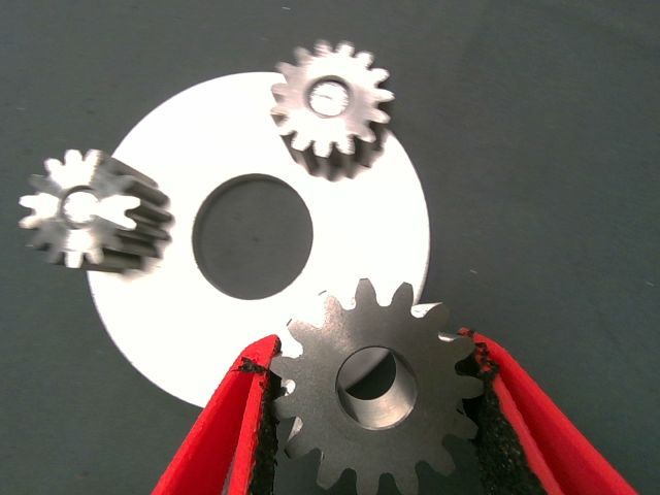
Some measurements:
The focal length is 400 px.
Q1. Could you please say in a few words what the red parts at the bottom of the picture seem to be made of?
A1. Red plastic, by the look

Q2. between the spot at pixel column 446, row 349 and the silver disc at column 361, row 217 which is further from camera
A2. the silver disc at column 361, row 217

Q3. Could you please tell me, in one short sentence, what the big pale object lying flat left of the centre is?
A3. It is a flat, round disc with a circular hole in the middle.

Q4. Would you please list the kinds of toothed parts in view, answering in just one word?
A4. Gears

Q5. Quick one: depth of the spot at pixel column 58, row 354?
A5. 159 millimeters

